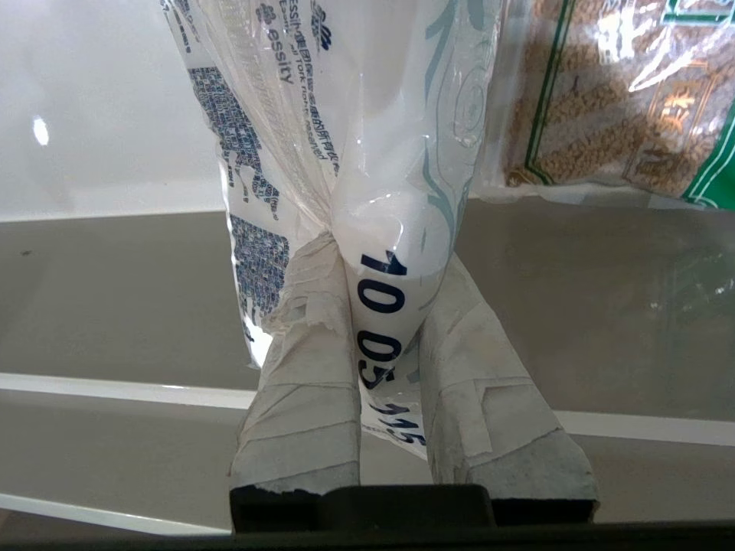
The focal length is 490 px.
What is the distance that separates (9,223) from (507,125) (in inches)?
15.70

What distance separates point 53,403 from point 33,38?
0.704 ft

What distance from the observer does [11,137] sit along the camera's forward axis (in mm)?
335

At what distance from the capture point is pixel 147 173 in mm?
335

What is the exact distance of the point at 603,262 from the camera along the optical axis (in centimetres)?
26.3

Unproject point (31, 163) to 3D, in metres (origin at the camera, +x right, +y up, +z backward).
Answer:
(-0.250, 0.084, -0.349)

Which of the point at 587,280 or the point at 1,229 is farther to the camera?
the point at 1,229

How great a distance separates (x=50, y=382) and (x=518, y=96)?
0.930 ft

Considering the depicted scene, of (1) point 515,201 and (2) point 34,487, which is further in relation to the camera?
(1) point 515,201

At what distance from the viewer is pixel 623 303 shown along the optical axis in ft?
0.80

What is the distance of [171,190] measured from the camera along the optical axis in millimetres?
341

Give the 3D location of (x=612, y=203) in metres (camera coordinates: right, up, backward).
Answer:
(0.138, 0.041, -0.290)

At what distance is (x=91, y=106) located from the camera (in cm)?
30.5

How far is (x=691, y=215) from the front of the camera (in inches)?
10.85

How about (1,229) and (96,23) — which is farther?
(1,229)

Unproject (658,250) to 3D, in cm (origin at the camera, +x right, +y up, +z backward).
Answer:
(14.9, 1.3, -26.3)

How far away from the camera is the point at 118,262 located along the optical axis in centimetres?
32.7

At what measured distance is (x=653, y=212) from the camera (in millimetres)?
283

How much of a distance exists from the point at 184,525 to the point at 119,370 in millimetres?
95

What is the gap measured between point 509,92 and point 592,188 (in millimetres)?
81

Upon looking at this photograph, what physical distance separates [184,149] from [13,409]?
182mm
